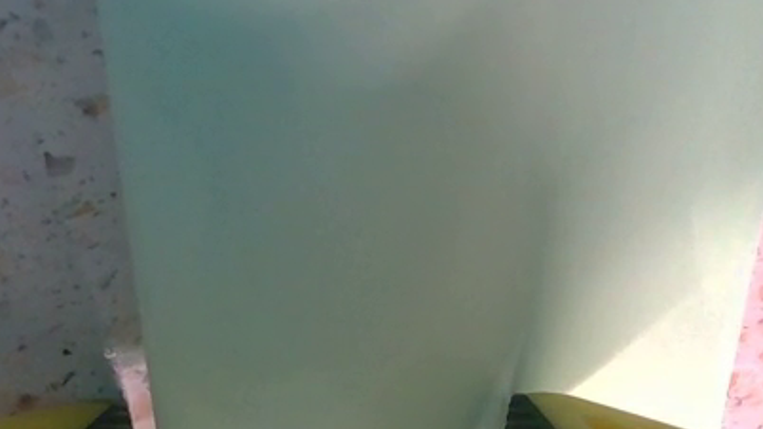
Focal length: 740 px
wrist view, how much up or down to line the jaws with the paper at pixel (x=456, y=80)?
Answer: up by 42 millimetres
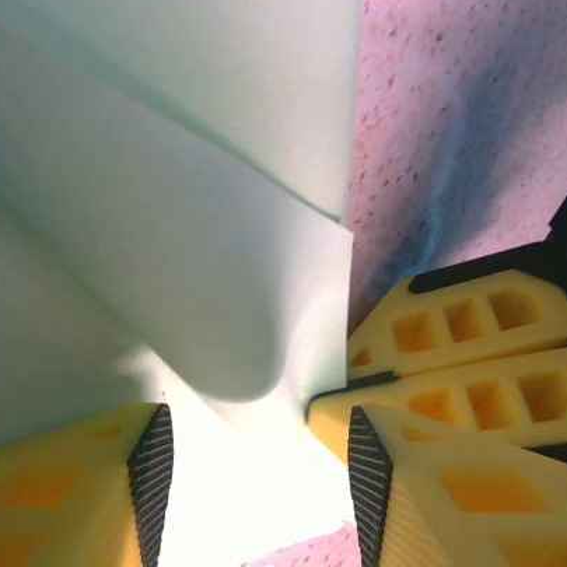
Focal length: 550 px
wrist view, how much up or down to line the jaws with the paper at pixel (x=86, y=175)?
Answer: up by 49 millimetres
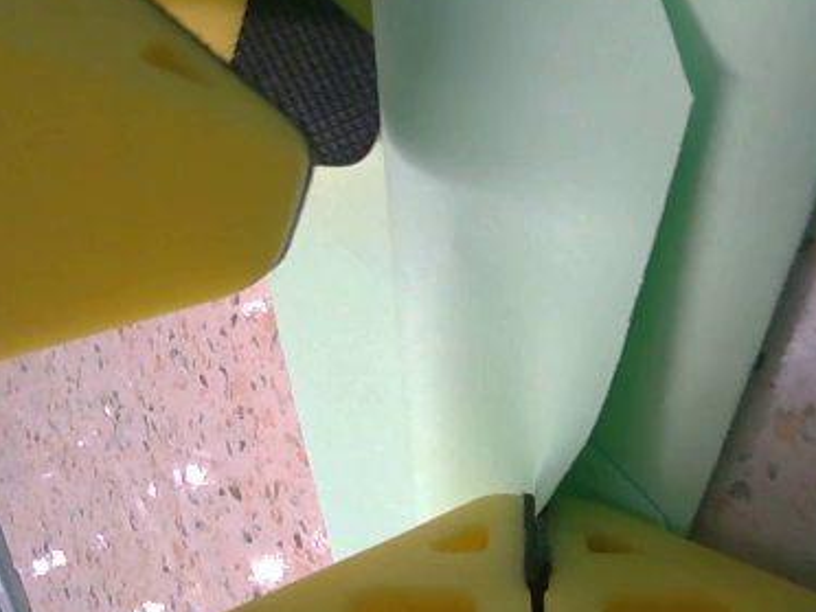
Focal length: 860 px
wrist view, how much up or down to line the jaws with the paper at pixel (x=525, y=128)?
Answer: up by 42 millimetres
